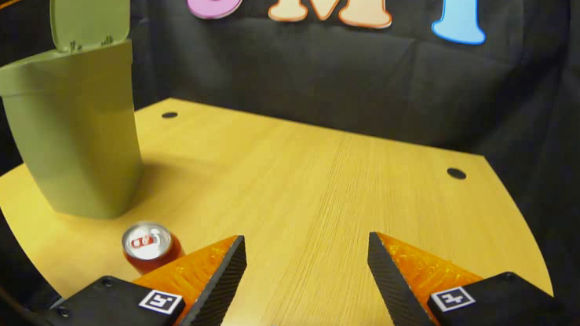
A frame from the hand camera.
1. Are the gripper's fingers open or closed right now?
Open
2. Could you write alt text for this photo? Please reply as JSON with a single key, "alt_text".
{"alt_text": "View between two orange and black gripper fingers of a wooden table with a red can and a green bin, in front of a dark curtain with colourful letters."}
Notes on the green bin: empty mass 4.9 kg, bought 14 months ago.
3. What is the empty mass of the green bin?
The green bin's empty mass is 4.9 kg.
4. what's the real distance the spot at pixel x=360, y=270 to the spot at pixel x=388, y=41
Answer in mm.
609 millimetres
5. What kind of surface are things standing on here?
A light wooden tabletop
